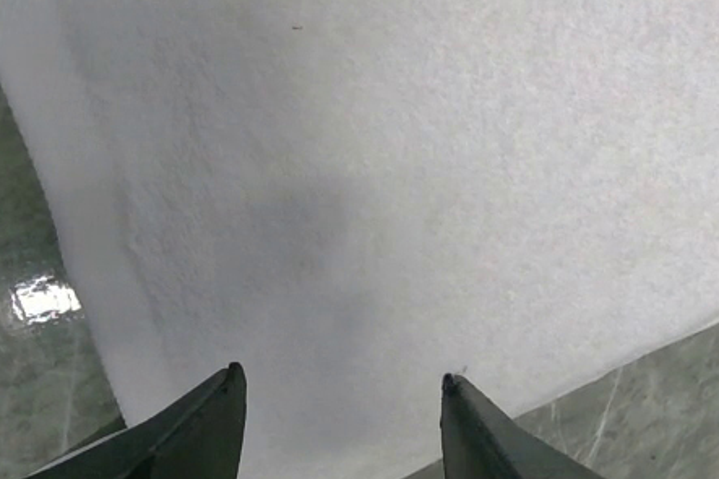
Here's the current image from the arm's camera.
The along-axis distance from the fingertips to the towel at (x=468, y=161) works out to 10.5 cm.
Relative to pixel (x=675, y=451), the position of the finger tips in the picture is higher.
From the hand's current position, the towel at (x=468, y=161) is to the right.
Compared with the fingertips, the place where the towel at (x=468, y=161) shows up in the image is higher.
